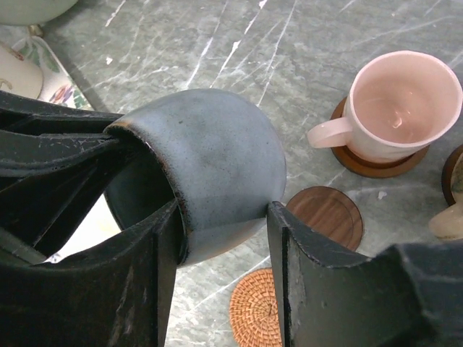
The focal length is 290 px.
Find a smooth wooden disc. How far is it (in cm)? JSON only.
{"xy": [325, 209], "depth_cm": 32.6}
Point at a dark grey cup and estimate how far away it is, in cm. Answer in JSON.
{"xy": [214, 155], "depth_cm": 12.6}
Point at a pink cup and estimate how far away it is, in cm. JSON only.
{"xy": [404, 101], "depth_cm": 29.6}
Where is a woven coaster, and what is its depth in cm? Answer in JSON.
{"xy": [253, 301], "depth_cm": 32.6}
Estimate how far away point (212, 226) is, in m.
0.128
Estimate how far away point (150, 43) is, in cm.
43.6
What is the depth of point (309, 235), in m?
0.095
